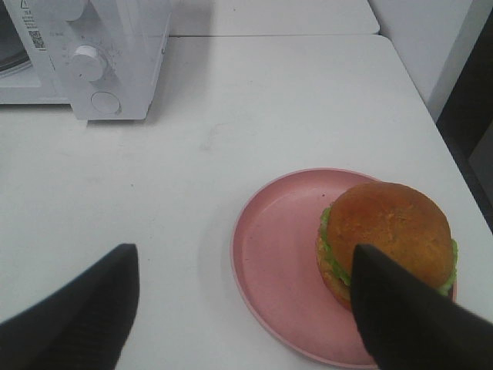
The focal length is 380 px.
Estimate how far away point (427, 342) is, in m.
0.08
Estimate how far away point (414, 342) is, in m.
0.08
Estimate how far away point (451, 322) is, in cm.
7.7
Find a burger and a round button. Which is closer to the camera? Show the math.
Burger: pixel (389, 216), depth ≈ 30.3 cm
Round button: pixel (105, 102), depth ≈ 49.8 cm
Depths: 30.3 < 49.8
Answer: burger
